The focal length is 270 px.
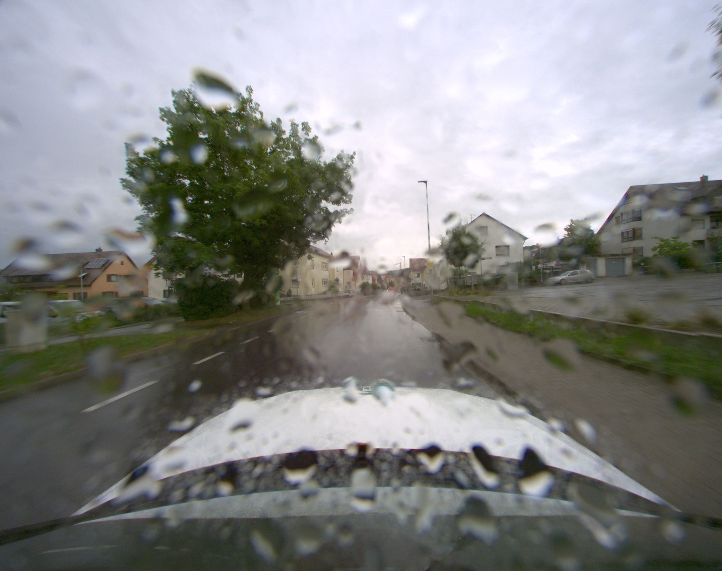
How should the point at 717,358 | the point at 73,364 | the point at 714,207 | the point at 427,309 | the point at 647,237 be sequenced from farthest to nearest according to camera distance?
the point at 647,237
the point at 714,207
the point at 427,309
the point at 73,364
the point at 717,358

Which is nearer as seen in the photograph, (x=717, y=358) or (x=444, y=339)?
(x=717, y=358)

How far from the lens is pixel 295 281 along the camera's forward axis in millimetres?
39520

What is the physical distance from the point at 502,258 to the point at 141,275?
189ft

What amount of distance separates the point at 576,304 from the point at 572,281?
949 inches

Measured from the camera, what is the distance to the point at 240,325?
10698 millimetres

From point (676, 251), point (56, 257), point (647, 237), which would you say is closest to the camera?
point (676, 251)

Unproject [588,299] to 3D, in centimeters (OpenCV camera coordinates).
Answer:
(851, 57, 1036)

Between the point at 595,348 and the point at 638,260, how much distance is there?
147ft

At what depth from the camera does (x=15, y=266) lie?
43149mm

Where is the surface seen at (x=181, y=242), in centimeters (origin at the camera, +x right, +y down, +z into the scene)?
(-721, -157, 1056)

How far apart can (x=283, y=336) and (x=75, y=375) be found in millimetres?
4446

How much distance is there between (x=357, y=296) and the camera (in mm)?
56001

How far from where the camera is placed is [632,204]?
3899 cm

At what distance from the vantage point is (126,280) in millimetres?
43607

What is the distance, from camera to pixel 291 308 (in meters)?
18.3

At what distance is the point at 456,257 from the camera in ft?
64.1

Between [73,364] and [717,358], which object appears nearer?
[717,358]

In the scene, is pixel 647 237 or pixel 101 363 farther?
pixel 647 237

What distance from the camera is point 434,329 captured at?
9262mm

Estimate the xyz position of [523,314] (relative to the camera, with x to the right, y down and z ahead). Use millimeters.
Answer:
(4746, 922, 8124)

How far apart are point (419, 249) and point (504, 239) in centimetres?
2424

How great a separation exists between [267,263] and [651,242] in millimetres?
50572
